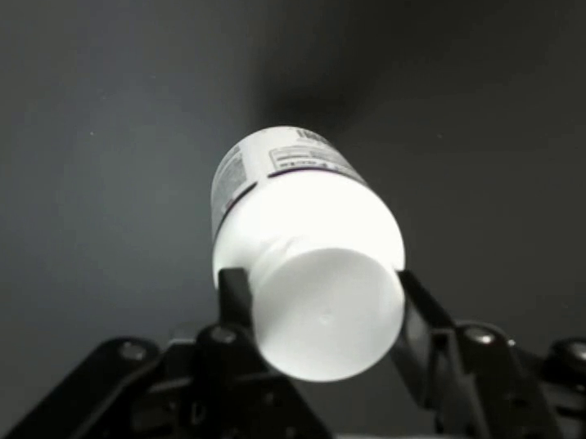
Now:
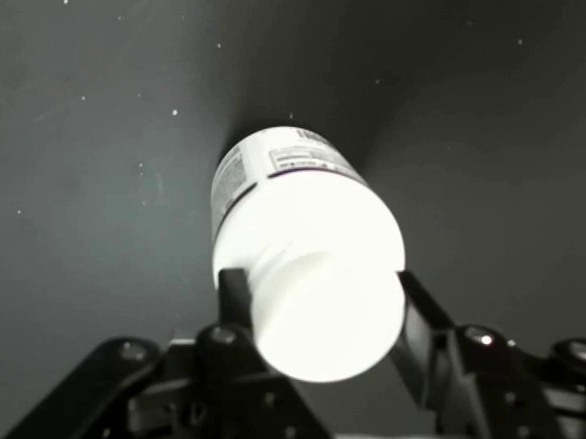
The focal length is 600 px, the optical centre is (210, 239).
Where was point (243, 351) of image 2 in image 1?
on the gripper
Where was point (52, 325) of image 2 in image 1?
out of view
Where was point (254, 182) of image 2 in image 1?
moved
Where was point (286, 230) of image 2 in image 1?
moved
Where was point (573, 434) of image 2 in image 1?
on the gripper
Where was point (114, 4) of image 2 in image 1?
out of view
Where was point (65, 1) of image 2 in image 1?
out of view
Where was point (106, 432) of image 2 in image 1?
on the gripper
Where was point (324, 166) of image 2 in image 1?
moved
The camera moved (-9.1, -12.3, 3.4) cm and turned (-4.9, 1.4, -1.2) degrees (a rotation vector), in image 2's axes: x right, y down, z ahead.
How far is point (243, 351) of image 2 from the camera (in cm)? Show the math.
In image 1: it moves with the camera, so can't triangulate
Depth by eye ≈ 11.9 cm
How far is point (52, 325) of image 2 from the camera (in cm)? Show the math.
In image 1: out of view, so can't triangulate
Depth by eye ≈ 28.7 cm
